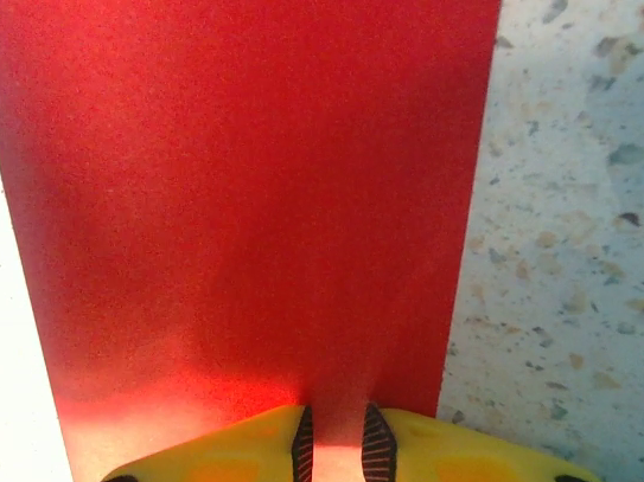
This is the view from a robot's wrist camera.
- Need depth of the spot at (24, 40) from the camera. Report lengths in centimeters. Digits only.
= 10.9
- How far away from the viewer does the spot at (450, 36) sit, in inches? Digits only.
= 2.6
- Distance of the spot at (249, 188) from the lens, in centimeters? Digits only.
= 9.0
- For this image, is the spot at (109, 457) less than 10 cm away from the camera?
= no
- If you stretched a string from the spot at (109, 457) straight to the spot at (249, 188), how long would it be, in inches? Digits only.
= 4.0
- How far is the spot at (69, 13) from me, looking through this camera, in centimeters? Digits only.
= 10.1
